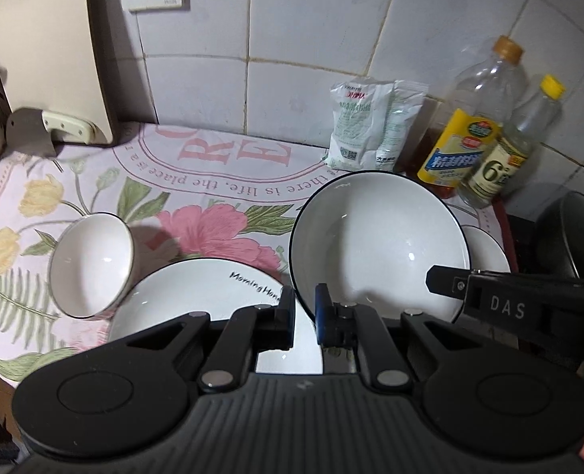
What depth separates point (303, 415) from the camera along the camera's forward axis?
5.1cm

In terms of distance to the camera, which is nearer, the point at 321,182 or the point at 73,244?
the point at 73,244

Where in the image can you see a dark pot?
(573, 231)

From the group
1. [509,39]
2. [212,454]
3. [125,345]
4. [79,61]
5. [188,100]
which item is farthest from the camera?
[188,100]

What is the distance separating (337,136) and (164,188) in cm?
24.0

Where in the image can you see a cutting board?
(47, 55)

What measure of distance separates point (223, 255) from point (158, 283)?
0.09 m

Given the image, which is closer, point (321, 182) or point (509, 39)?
point (509, 39)

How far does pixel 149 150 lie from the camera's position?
40.1 cm

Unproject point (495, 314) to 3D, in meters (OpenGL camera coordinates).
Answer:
(0.085, -0.034, -0.101)

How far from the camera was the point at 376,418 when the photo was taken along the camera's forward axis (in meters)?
0.05

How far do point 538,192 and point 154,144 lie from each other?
69.8 centimetres

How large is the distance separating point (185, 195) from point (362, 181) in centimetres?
25.8

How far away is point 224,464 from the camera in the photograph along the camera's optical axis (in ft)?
0.12

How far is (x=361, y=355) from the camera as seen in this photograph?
0.07 meters

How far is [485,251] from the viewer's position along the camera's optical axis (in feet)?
1.09

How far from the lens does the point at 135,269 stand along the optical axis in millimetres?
266

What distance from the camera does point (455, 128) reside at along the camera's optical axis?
0.989ft

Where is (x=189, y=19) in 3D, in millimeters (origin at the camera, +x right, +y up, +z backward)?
(-127, 259, -275)

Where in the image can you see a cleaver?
(31, 135)
